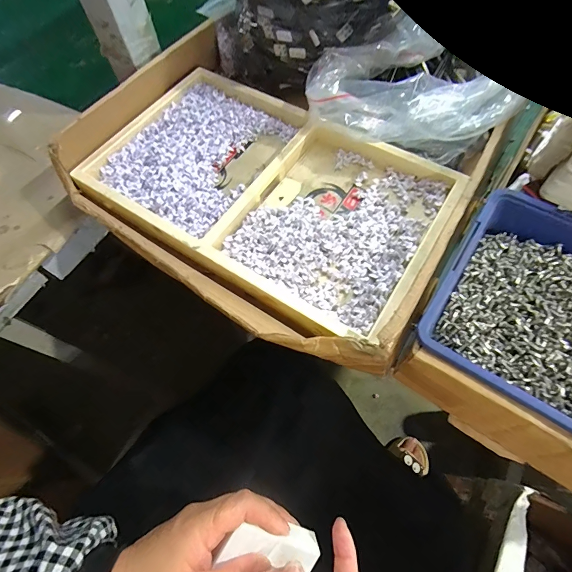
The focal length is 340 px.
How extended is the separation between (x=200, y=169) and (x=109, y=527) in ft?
1.038

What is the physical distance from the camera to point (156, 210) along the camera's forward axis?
0.314 metres

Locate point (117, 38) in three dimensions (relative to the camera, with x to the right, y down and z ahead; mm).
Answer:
(-165, -242, 329)

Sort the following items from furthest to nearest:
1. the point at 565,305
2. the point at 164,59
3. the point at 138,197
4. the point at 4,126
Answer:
1. the point at 4,126
2. the point at 164,59
3. the point at 138,197
4. the point at 565,305

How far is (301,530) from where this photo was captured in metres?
0.270

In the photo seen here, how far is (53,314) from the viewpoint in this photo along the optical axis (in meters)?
1.034

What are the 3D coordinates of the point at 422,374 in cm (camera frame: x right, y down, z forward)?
(9.0, 5.9, 22.2)

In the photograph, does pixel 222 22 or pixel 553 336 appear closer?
pixel 553 336

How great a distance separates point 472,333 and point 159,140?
1.092ft

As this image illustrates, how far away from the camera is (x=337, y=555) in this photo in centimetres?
24.6

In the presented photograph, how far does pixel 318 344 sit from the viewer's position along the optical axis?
0.784ft

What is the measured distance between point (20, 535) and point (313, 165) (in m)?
0.394

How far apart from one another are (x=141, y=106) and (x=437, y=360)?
0.375 m

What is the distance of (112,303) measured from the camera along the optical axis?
110.6 centimetres

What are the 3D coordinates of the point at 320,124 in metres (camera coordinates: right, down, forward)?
(0.035, -0.166, 0.347)

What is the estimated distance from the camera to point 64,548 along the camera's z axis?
22.1 cm

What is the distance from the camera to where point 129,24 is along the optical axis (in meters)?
0.324

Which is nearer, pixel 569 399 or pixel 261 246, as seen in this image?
pixel 569 399

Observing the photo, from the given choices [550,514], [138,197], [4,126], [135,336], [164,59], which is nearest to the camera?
[138,197]

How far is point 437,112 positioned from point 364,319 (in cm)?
18.7

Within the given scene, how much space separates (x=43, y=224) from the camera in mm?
343

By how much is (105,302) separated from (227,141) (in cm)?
93.3

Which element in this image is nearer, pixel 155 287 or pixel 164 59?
pixel 164 59
